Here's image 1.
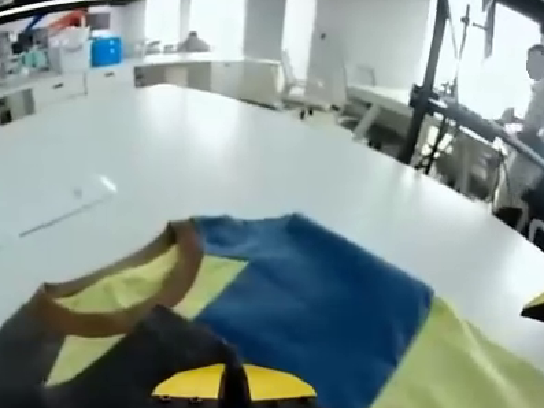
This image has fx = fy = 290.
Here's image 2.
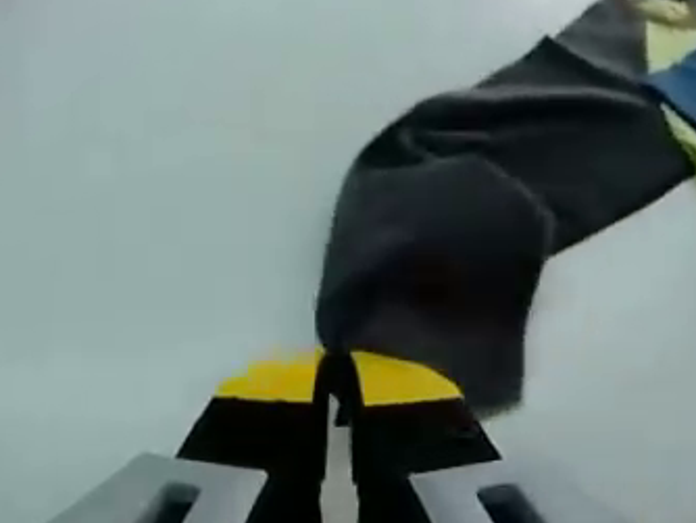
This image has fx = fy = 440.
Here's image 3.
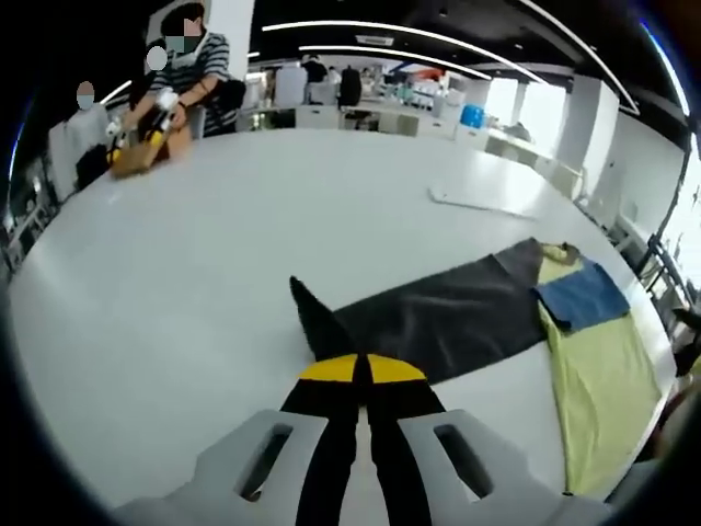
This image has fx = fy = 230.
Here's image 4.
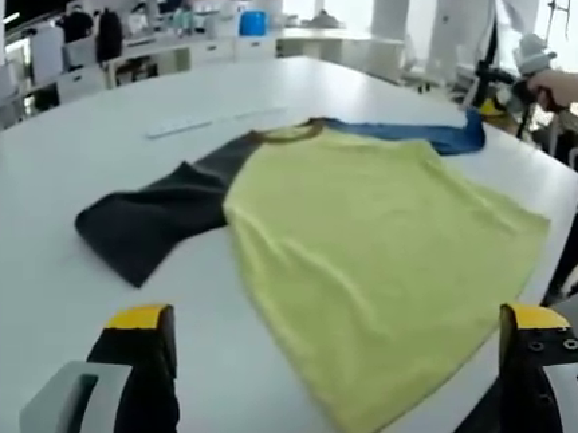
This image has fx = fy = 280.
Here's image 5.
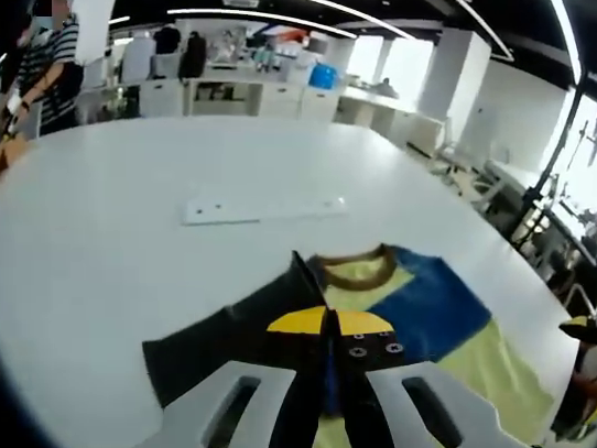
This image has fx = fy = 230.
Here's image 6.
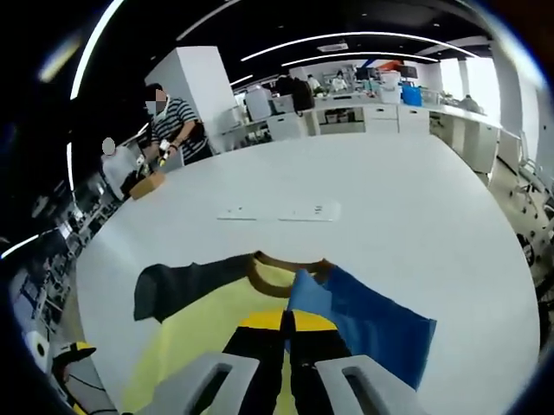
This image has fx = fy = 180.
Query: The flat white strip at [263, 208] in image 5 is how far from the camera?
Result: The picture puts the flat white strip at [263, 208] in image 5 at a depth of 40.0 cm.
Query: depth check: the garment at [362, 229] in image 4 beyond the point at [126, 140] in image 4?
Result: nope
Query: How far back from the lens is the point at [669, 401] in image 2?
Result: Seen from the camera, the point at [669, 401] in image 2 lies at a depth of 14.5 cm.
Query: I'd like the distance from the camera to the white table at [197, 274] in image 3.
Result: The range from the camera to the white table at [197, 274] in image 3 is 23.4 cm.
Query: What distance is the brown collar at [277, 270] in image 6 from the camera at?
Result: The depth of the brown collar at [277, 270] in image 6 is 27.8 cm.
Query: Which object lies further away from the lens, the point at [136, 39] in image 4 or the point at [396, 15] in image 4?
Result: Comparing the point at [396, 15] in image 4 and the point at [136, 39] in image 4, the more distant object is the point at [136, 39] in image 4.
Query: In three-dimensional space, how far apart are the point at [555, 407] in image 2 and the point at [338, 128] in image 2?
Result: The vector from the point at [555, 407] in image 2 to the point at [338, 128] in image 2 has a length of 18.2 cm.
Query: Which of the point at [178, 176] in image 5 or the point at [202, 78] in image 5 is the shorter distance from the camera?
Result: The nearer to the camera, of the point at [178, 176] in image 5 and the point at [202, 78] in image 5, is the point at [178, 176] in image 5.
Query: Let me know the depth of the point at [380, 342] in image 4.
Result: Judging by eye, the point at [380, 342] in image 4 is 18.8 cm from the camera.
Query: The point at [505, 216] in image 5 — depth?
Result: Along the camera's viewing axis, the point at [505, 216] in image 5 is 166.6 cm out.
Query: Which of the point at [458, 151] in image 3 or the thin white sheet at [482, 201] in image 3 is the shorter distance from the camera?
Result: Comparing the point at [458, 151] in image 3 with the thin white sheet at [482, 201] in image 3, the nearer to the camera is the thin white sheet at [482, 201] in image 3.
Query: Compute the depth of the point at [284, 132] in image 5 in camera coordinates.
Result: The camera is separated from the point at [284, 132] in image 5 by 74.0 cm.
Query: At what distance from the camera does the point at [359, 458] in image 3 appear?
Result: The picture puts the point at [359, 458] in image 3 at a depth of 12.0 cm.
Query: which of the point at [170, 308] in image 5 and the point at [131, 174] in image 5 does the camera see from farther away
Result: Of the point at [170, 308] in image 5 and the point at [131, 174] in image 5, the one with the larger depth is the point at [131, 174] in image 5.
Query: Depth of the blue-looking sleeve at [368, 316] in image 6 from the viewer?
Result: The estimated depth of the blue-looking sleeve at [368, 316] in image 6 from the camera is 18.7 cm.
